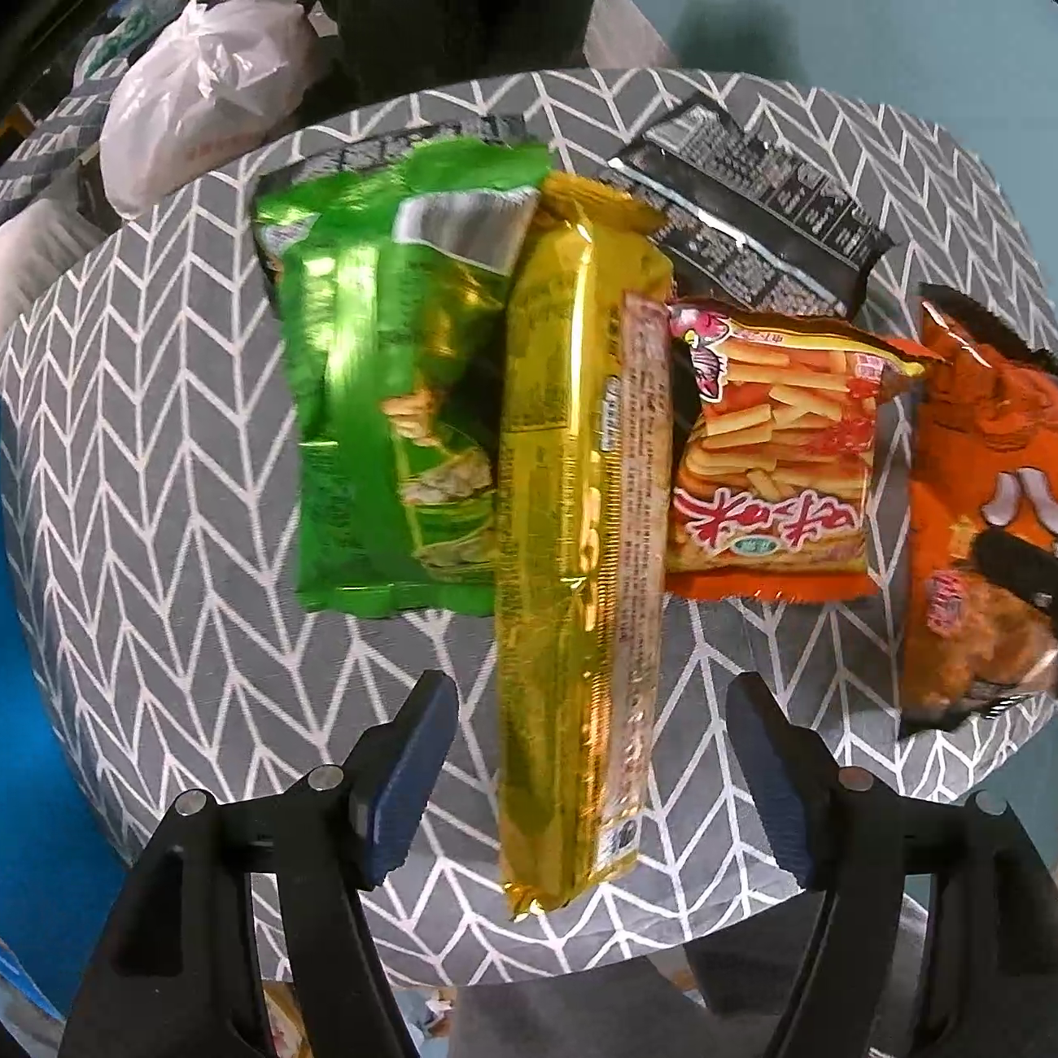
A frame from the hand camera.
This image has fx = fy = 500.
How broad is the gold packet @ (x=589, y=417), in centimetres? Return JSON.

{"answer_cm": 4.0}

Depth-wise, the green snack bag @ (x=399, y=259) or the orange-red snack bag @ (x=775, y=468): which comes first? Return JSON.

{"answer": "green snack bag"}

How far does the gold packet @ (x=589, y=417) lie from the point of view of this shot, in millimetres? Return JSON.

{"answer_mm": 103}

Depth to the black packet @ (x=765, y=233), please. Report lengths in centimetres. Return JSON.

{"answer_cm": 12.4}

